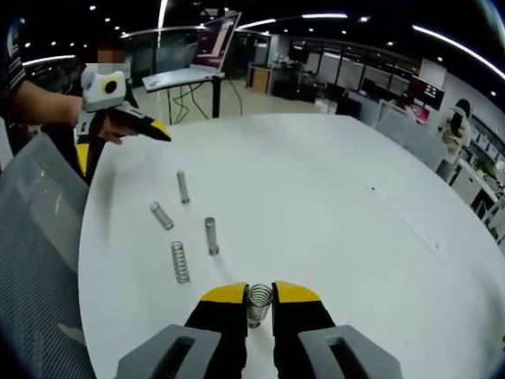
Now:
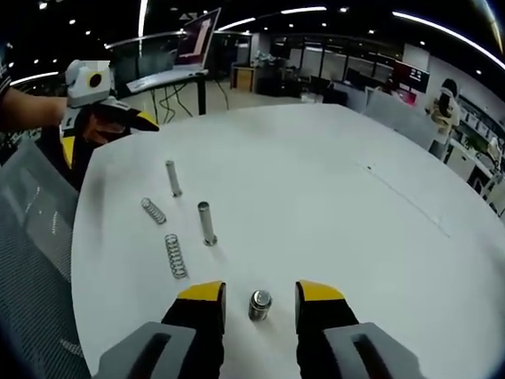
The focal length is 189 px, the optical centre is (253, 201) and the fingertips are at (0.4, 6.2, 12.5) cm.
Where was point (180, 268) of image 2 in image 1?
[183, 273]
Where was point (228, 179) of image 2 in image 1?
[235, 190]
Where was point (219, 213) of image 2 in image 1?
[223, 224]
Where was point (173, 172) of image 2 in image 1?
[183, 181]
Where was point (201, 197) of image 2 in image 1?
[208, 208]
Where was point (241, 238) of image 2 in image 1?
[242, 250]
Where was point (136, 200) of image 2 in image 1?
[145, 203]
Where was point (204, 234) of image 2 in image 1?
[209, 244]
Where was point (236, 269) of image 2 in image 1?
[236, 277]
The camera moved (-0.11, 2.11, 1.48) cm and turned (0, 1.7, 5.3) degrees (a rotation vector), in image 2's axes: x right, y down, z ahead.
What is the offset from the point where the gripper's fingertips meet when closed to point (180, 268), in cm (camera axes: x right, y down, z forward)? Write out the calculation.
Match in image 1: (183, 273)
Lens distortion: too large to triangulate
Depth by eye ≈ 18.3 cm
Right of the camera ≈ -7.9 cm
Down from the camera ≈ 7.2 cm
From the fingertips = (right, down, depth) − fingertips = (-7.9, 7.2, 18.3) − (0.4, 6.2, 12.5) = (-8.3, 1.0, 5.8) cm
If I closed now, would that point be between the fingertips? no
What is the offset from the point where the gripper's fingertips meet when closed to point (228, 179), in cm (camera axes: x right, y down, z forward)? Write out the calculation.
Match in image 1: (235, 190)
Lens distortion: small
With the camera's turn undone = (235, 190) rotated by (0, -1.7, -5.3) degrees = (228, 192)
Disparity in y = 192 − 179 = 13 px
Pixels from centre = 192 − 201 = -9 px
Depth = (focal length × move down − pixels from centre × move ahead) ÷ disparity = (189 × 2.11 − (-9) × 1.48) ÷ 13 = (398.79 − (-13.32)) ÷ 13 = 412.11 ÷ 13 = 31.7 cm
Right of the camera = (x − centre x) × depth ÷ focal length = (228 − 253) × 31.7 ÷ 189 = -4.2 cm
Down from the camera = (y − centre y) × depth ÷ focal length = (179 − 201) × 31.7 ÷ 189 = -3.7 cm
From the fingertips = (right, down, depth) − fingertips = (-4.2, -3.7, 31.7) − (0.4, 6.2, 12.5) = (-4.6, -9.9, 19.2) cm
If I closed now, would that point be between the fingertips? no
